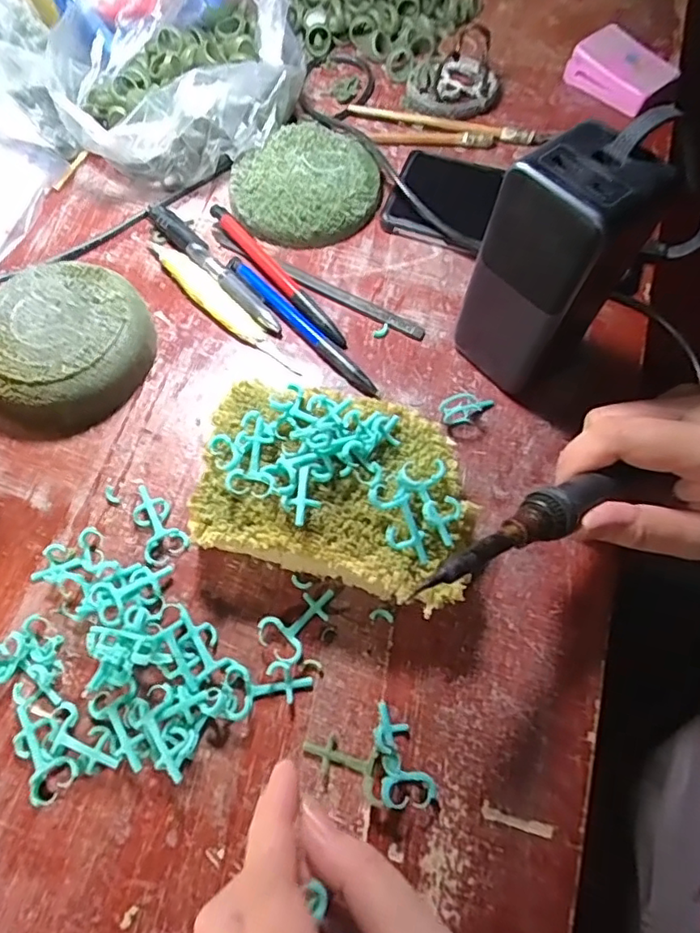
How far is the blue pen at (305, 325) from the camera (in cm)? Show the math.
Edge pixels: (229, 260), (378, 397)
Real size across the line of sight ≈ 12.9 cm
Apparent size = √((378 - 229)² + (397 - 260)²) = 202 px
Focal length ≈ 580 px
Depth = focal length × real size / apparent size = 580 × 12.9 / 202 = 37.0 cm
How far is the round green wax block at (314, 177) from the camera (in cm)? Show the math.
Edge pixels: (229, 184), (382, 184)
Real size across the line of sight ≈ 11.1 cm
Apparent size = 382 - 229 = 153 px
Depth = focal length × real size / apparent size = 580 × 11.1 / 153 = 42.1 cm
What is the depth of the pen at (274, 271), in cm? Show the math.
Edge pixels: (210, 208), (346, 345)
Real size across the line of sight ≈ 12.9 cm
Apparent size = √((346 - 210)² + (345 - 208)²) = 193 px
Depth = focal length × real size / apparent size = 580 × 12.9 / 193 = 38.8 cm
